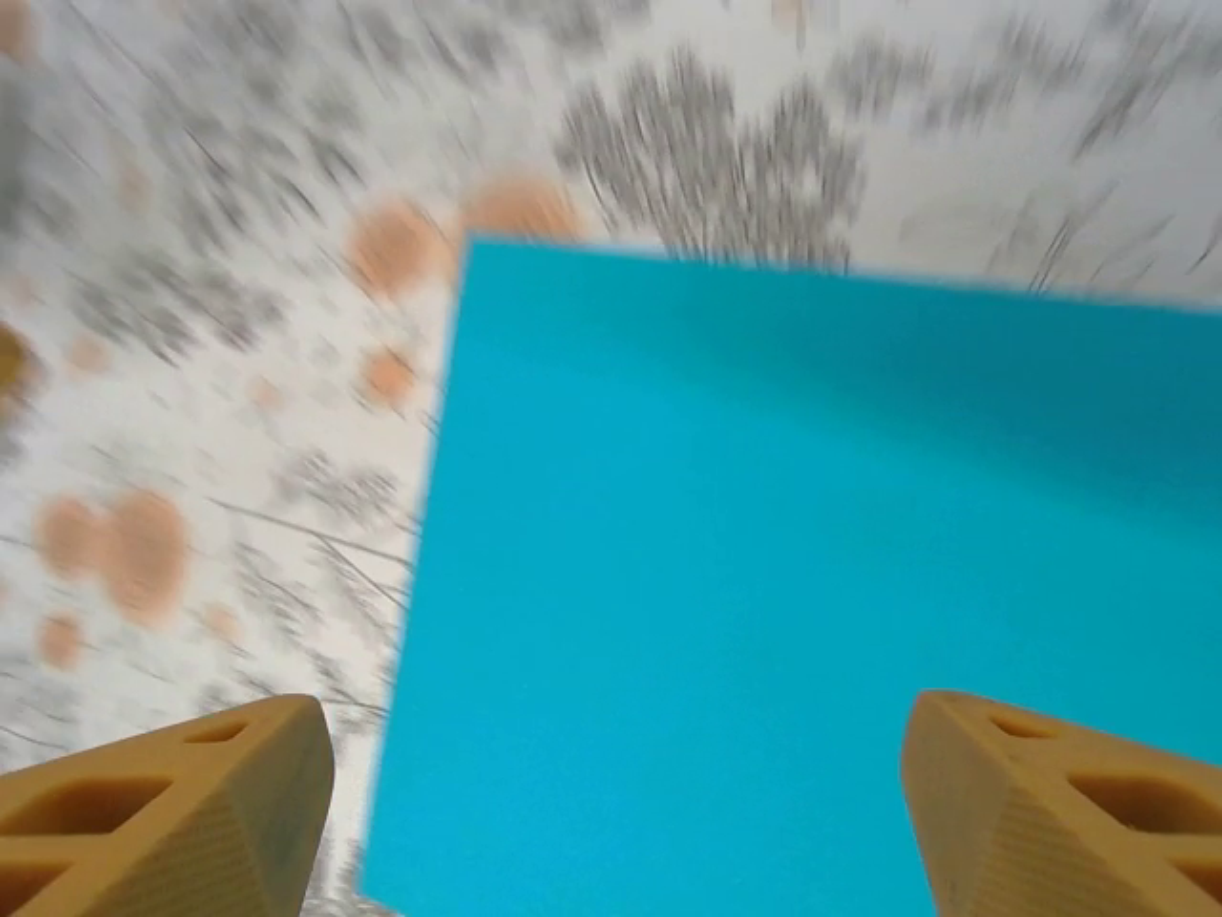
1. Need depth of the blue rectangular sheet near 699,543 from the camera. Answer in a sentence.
From the lens, the blue rectangular sheet near 699,543 is about 18.5 centimeters away.
